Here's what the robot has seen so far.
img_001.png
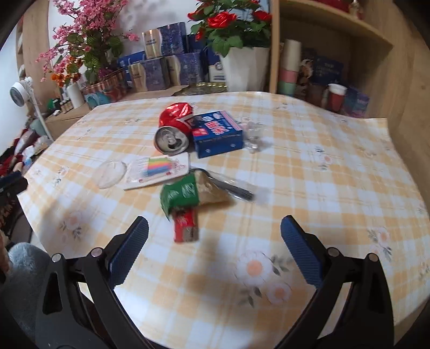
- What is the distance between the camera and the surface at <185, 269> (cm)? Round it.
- Somewhere near 15 cm.
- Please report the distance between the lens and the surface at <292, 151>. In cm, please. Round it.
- 28 cm.
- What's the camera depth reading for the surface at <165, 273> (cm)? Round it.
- Looks like 14 cm.
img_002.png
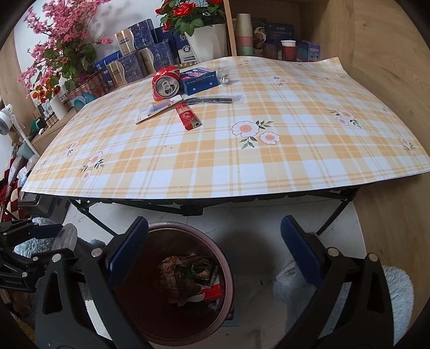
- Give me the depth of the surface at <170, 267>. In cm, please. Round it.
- The depth is 37 cm.
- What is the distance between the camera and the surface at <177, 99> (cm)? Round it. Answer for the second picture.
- I'd say 33 cm.
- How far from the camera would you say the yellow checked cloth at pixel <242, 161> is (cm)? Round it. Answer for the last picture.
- Depth: 19 cm.
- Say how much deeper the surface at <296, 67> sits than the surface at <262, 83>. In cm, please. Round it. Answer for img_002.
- About 10 cm further away.
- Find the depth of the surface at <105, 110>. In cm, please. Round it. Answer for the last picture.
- The depth is 42 cm.
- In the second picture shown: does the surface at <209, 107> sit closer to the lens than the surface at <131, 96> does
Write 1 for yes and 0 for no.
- 1
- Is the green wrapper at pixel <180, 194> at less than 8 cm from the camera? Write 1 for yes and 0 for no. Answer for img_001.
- 0
